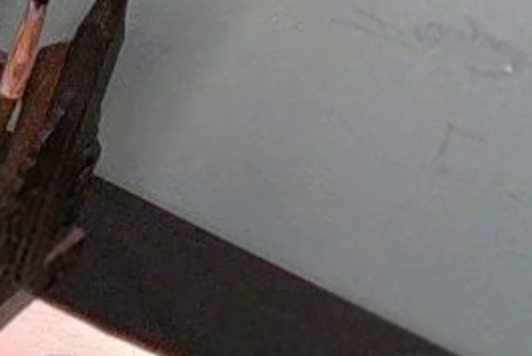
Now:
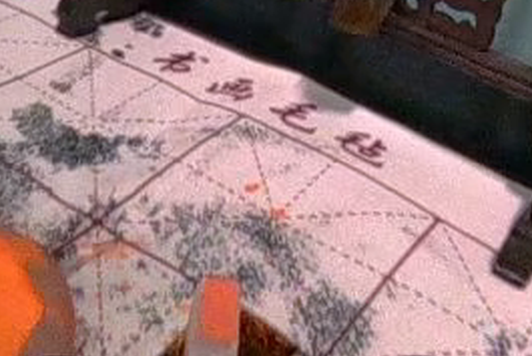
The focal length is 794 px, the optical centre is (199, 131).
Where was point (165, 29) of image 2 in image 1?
out of view
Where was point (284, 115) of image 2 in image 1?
out of view
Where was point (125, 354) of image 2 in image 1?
out of view
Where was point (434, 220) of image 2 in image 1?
out of view
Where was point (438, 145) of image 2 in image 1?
out of view
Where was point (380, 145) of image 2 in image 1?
out of view
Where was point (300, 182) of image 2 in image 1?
out of view
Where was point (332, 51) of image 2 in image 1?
out of view
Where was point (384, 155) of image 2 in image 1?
out of view
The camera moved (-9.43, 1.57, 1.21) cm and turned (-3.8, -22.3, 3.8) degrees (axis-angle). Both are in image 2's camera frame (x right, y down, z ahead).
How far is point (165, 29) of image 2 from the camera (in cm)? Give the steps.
Match in image 1: out of view, so can't triangulate
Estimated depth ≈ 44.0 cm
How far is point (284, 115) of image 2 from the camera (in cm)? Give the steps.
Match in image 1: out of view, so can't triangulate
Estimated depth ≈ 37.6 cm
